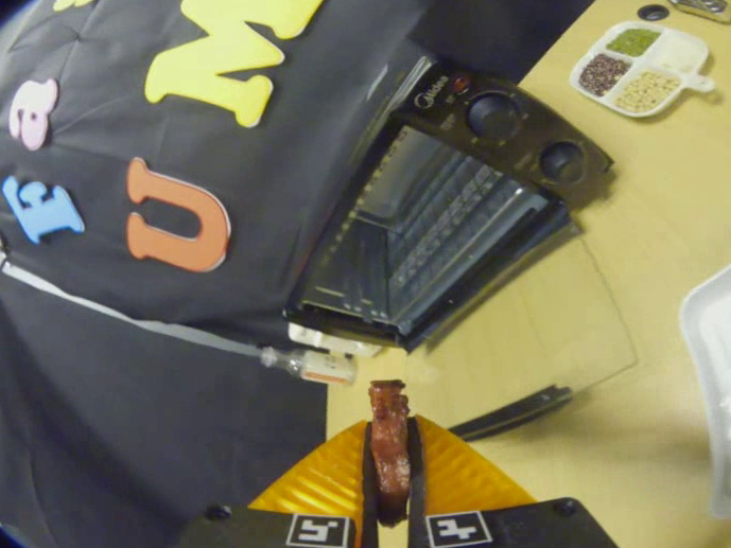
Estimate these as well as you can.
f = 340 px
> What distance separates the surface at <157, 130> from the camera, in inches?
Maybe 21.6 inches.
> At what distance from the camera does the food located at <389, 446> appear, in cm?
Close to 10.2 centimetres.
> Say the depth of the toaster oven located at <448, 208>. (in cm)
40.7 centimetres, roughly.
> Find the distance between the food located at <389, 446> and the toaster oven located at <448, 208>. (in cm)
35.8 centimetres
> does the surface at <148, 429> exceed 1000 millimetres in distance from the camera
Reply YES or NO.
NO
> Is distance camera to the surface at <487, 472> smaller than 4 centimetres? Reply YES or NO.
NO
